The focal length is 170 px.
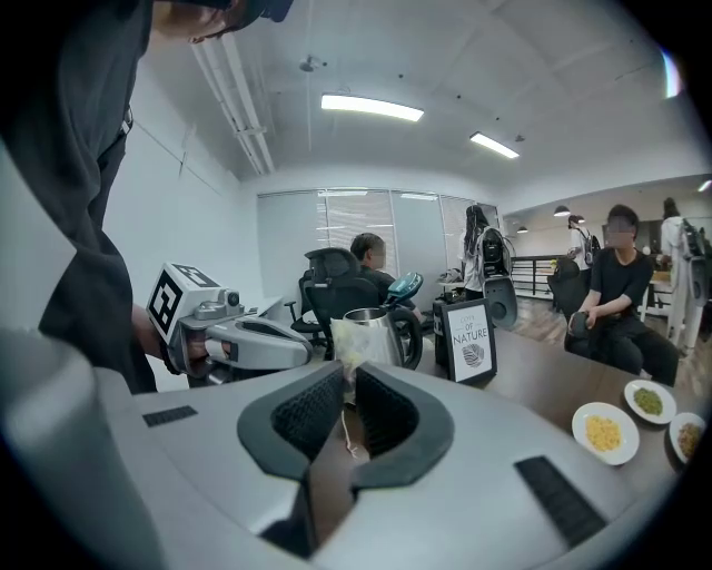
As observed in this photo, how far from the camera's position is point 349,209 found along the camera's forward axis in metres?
2.683

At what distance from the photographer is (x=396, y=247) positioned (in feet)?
9.282

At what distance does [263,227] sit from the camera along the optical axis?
2.430 metres

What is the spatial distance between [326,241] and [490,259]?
86.41 inches

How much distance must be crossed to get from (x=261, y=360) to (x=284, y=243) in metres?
2.649

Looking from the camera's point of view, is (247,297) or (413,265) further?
(413,265)

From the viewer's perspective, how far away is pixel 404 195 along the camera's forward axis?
2.841m

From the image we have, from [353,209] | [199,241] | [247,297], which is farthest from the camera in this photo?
[353,209]

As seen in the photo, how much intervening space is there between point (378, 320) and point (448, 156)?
4.430m

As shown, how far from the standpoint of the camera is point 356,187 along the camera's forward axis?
2.652m

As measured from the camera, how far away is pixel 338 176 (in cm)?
259.7

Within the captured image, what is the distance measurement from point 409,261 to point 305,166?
243.9 cm

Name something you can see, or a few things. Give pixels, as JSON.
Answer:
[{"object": "tea bag", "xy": [356, 344]}, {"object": "kettle", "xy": [384, 333]}]

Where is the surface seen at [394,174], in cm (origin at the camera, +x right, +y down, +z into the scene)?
(76.9, -196.0, 277.5)

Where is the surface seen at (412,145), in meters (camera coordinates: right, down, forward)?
(1.207, -2.743, 2.786)

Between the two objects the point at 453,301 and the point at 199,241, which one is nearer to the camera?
the point at 453,301

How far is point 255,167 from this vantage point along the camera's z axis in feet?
6.943

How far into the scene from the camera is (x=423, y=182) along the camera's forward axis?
2889 millimetres
